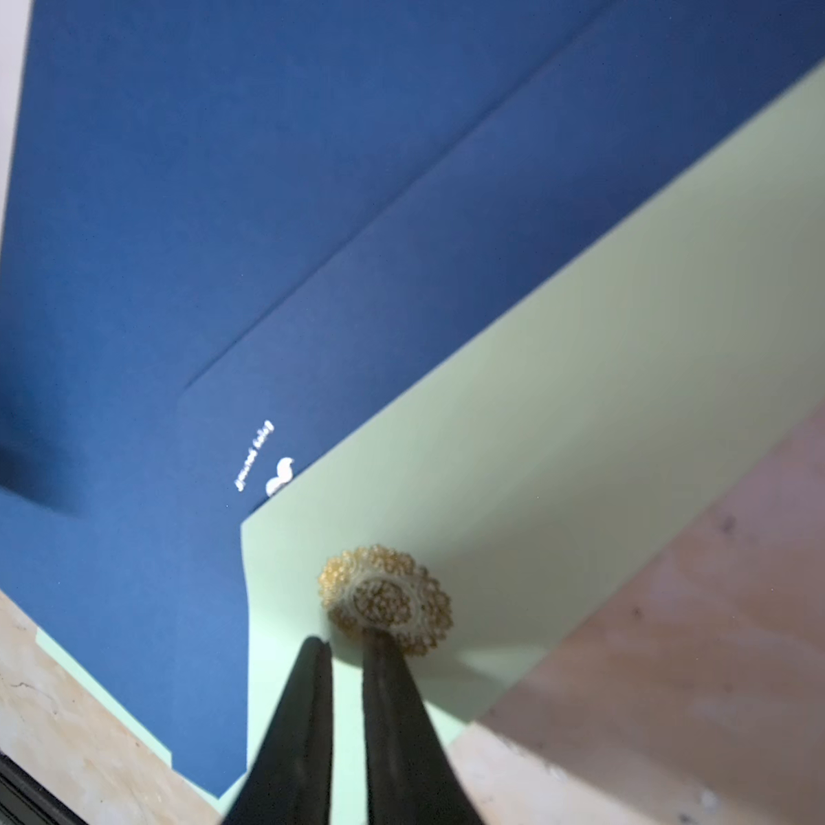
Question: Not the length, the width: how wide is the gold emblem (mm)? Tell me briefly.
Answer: That'd be about 16 millimetres.

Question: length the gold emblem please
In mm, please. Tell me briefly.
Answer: It comes to about 27 millimetres.

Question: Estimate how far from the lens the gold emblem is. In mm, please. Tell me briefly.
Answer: Estimated at 90 millimetres.

